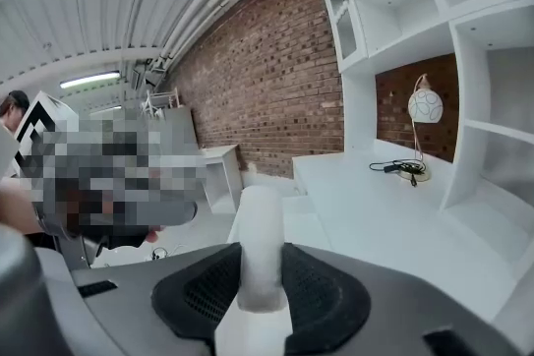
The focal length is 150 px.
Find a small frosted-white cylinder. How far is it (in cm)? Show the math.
Pixel: (263, 240)
Endpoints: (242, 249), (282, 248)
Size in pixels = sqrt((282 - 242)^2 + (249 - 248)^2) = 40 px
True size ≈ 2.9 cm
Distance = focal length * true size / size in pixels = 150 * 2.9 / 40 = 10.9 cm
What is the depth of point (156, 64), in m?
2.24
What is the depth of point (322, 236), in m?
0.47
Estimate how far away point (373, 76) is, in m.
0.73
